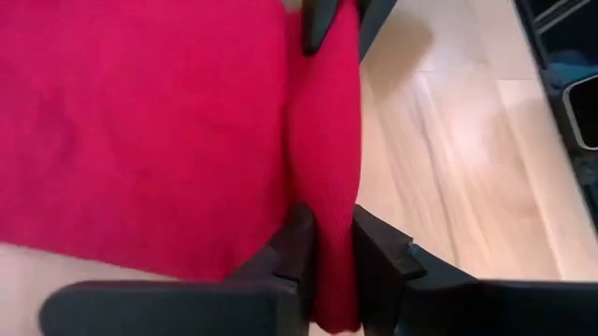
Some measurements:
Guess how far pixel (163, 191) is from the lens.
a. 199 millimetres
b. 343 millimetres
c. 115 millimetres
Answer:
c.
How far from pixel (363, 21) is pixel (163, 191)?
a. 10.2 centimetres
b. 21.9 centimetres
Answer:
a.
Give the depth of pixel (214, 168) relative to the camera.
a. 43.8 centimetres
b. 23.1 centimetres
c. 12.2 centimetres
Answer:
c.
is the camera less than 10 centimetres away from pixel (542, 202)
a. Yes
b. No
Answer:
b.
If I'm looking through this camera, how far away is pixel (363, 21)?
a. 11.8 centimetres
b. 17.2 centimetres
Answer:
a.
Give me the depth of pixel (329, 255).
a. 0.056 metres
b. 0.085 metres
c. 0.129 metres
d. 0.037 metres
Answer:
b.
